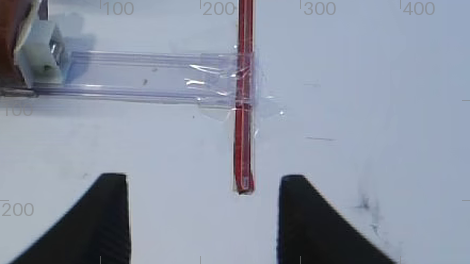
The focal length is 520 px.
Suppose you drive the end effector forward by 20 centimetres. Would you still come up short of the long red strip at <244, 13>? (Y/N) Y
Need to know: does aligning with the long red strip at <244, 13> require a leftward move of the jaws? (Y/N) N
